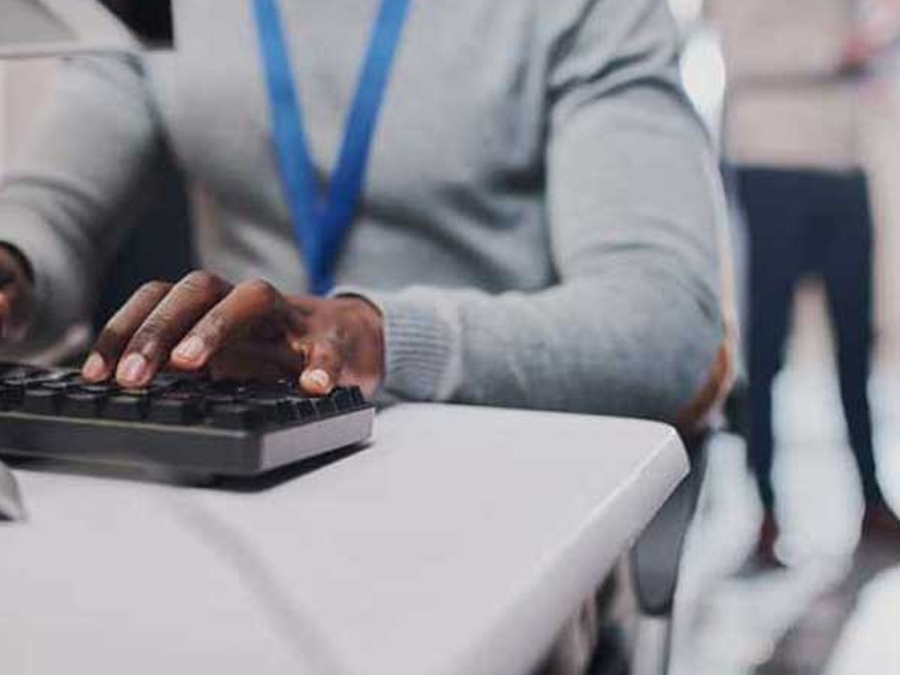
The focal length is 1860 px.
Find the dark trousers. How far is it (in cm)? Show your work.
Location: (776, 271)
Endpoints: (770, 508), (803, 171)
Apparent size = sqrt((803 - 770)^2 + (508 - 171)^2) = 339 px
Real size ≈ 84.0 cm
Distance = focal length * real size / apparent size = 1860 * 84.0 / 339 = 460.9 cm
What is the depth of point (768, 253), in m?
4.636
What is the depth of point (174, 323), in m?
1.334
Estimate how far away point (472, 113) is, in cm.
207.7
